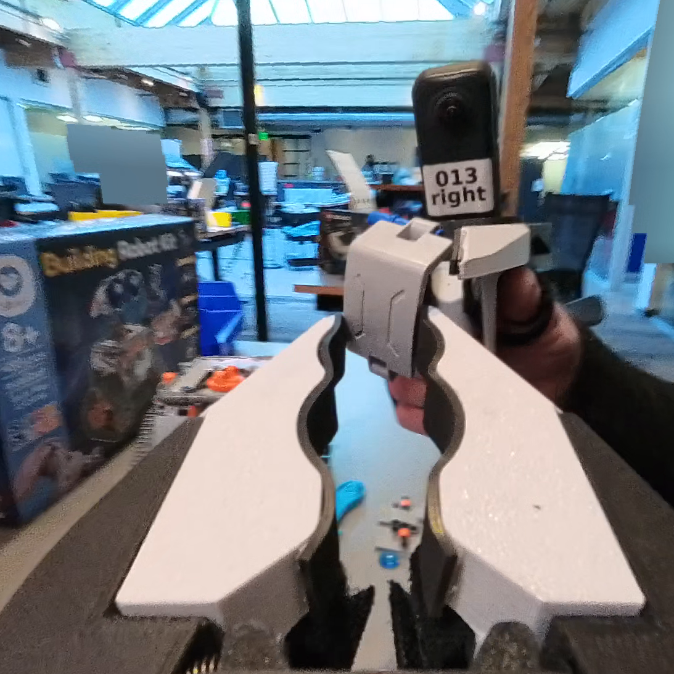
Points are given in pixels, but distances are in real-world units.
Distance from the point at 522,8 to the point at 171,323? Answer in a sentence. The distance from the point at 171,323 to the point at 522,8 is 162.7 inches.
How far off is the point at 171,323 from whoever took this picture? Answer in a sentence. The distance between the camera and the point at 171,323 comes out to 24.1 inches.
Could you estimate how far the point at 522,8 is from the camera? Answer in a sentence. Along the camera's viewing axis, the point at 522,8 is 143.2 inches out.
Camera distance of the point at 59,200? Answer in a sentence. The distance from the camera to the point at 59,200 is 148.6 inches.
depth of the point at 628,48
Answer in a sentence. The depth of the point at 628,48 is 185.7 inches.
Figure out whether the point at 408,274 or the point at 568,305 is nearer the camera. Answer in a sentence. In the depth comparison of the point at 568,305 and the point at 408,274, the closer one is the point at 408,274.
